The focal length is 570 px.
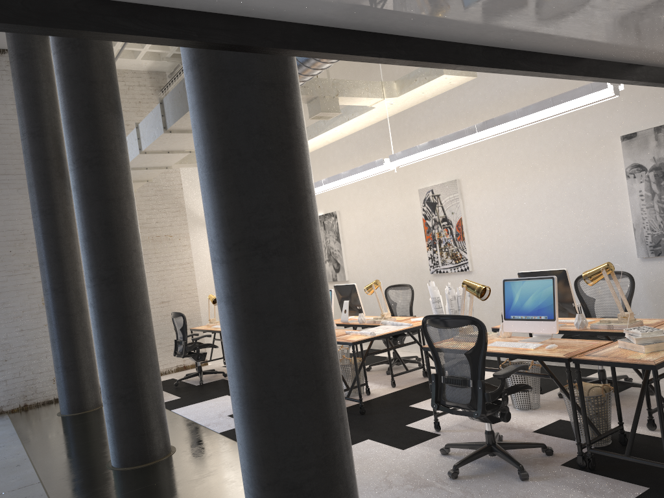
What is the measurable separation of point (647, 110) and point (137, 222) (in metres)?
4.83

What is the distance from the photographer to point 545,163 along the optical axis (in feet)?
20.6

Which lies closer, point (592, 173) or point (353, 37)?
point (353, 37)

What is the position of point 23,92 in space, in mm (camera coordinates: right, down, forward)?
(-4087, -2194, 7621)

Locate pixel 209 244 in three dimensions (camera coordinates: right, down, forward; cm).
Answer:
(-56, -6, 262)

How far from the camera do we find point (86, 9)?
54.6 inches

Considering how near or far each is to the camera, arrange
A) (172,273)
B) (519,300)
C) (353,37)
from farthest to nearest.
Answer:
(172,273) > (519,300) > (353,37)

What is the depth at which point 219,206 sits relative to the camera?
8.22ft

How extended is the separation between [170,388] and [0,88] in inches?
205

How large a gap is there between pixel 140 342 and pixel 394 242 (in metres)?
4.45

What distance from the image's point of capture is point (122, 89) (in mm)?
9676

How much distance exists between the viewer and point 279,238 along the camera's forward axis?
8.11 ft

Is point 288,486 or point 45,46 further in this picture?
point 45,46

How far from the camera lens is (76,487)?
472 centimetres

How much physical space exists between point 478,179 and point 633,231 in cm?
203

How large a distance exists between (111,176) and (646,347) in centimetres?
437

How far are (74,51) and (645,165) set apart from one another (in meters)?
5.27

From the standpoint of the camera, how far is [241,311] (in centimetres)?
249

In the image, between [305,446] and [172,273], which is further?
[172,273]

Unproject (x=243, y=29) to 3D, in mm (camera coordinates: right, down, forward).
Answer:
(-249, -642, 1616)

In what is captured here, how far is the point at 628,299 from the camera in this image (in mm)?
5136

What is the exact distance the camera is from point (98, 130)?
507cm

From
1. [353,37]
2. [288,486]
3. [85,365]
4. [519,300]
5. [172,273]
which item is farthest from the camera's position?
[172,273]
